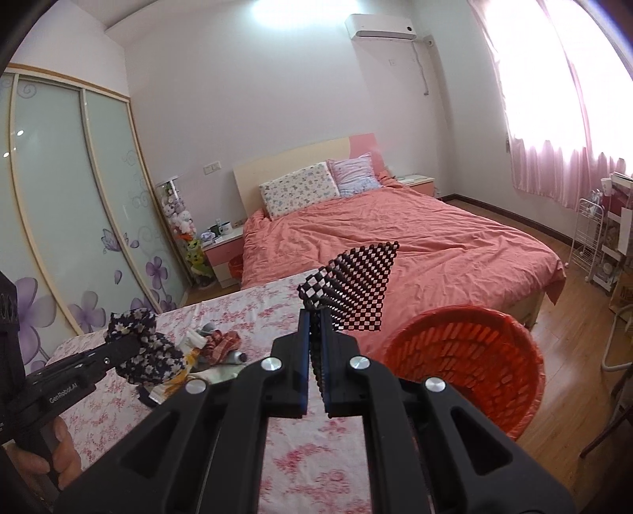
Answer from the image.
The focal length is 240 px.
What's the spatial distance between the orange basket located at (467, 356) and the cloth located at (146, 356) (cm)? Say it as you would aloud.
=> fifty-two centimetres
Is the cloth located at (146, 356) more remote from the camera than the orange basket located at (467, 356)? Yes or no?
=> no
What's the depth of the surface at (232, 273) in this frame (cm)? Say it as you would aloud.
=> two hundred one centimetres
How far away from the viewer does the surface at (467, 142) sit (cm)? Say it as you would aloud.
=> two hundred twenty-six centimetres
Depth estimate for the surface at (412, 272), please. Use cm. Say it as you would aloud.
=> ninety-four centimetres
